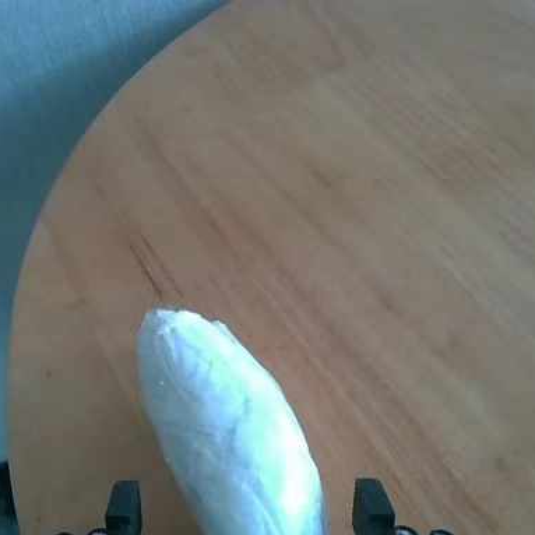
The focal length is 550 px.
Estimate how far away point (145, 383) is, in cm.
18.7
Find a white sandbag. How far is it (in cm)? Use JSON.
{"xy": [233, 443], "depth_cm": 16.5}
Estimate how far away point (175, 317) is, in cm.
18.9
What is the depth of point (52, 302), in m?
0.263
